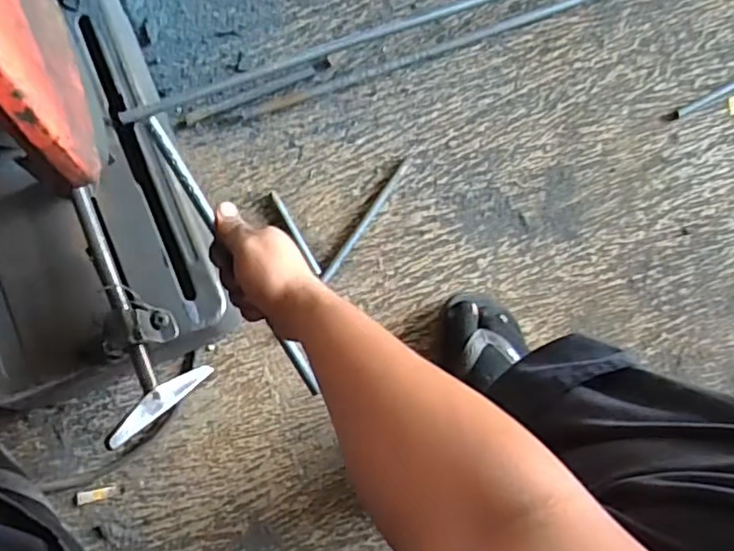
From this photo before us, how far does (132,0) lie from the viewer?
0.725 metres

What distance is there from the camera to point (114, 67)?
2.120 feet

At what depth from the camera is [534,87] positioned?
0.751 m

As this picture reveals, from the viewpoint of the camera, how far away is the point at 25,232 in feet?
1.945

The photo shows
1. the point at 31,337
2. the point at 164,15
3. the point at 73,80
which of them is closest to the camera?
the point at 73,80

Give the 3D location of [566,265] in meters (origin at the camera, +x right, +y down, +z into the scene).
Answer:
(0.239, -0.009, 0.716)

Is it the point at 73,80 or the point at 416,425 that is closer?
the point at 416,425

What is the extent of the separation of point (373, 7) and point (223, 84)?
0.210 metres

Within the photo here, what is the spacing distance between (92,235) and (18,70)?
0.947ft

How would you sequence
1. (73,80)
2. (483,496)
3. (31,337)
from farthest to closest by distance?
(31,337) → (73,80) → (483,496)

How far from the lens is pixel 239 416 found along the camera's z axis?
2.140ft

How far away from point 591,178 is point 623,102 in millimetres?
109

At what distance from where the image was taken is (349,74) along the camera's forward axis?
0.734 meters

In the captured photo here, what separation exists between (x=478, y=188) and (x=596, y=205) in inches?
5.79

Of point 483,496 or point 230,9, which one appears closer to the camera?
point 483,496

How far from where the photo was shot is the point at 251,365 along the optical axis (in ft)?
2.174

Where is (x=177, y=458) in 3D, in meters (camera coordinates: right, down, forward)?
(-0.208, 0.202, 0.638)

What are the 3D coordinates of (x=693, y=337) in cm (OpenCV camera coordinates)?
(39.1, 7.6, 71.0)

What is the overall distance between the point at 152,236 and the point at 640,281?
56.4cm

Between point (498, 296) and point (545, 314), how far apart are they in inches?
2.40

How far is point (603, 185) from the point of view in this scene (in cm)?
73.7

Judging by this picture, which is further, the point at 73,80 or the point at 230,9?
the point at 230,9

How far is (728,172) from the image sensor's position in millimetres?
752
